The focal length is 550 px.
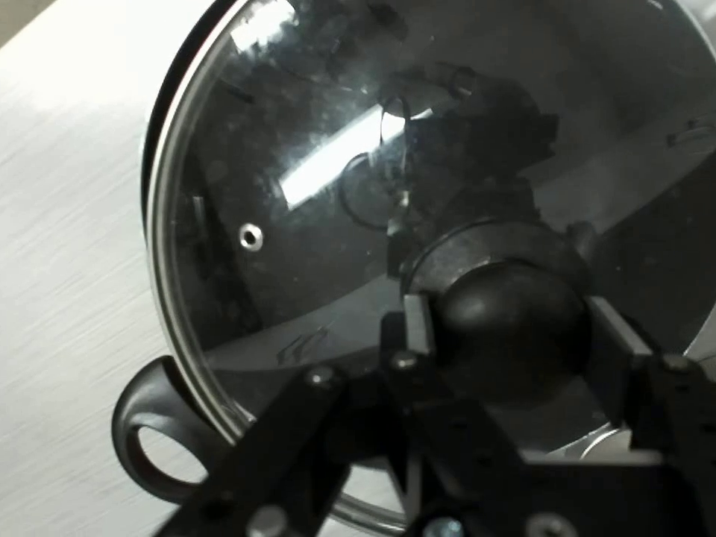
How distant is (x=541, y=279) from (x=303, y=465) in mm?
92

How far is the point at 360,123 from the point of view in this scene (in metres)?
0.195

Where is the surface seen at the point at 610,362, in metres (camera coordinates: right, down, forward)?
(0.066, 0.025, 0.139)

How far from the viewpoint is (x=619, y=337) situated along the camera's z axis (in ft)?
0.445

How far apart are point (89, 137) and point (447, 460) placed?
12.52 inches

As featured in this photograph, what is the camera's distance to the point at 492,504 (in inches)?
2.99

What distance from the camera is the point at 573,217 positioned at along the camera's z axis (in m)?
0.200

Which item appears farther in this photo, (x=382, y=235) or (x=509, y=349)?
(x=382, y=235)

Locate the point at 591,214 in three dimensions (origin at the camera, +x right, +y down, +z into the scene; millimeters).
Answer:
(88, -20, 200)

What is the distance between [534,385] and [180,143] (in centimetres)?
14.8

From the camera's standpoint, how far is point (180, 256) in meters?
0.223

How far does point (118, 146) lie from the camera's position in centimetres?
33.4

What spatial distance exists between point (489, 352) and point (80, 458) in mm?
389

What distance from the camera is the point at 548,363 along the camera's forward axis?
0.502 ft

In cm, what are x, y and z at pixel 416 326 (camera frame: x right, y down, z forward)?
(1.6, 1.5, 14.4)

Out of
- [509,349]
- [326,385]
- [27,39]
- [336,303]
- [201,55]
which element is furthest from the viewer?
[27,39]

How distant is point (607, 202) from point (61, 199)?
1.029 feet

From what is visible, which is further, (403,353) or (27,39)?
(27,39)

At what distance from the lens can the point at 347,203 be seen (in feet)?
0.675

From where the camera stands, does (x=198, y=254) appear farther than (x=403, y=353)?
Yes

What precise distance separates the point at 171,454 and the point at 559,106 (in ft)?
1.220

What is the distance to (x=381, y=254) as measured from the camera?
21.0 centimetres

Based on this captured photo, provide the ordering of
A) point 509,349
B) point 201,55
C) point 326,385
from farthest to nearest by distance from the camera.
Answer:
point 201,55 > point 509,349 > point 326,385
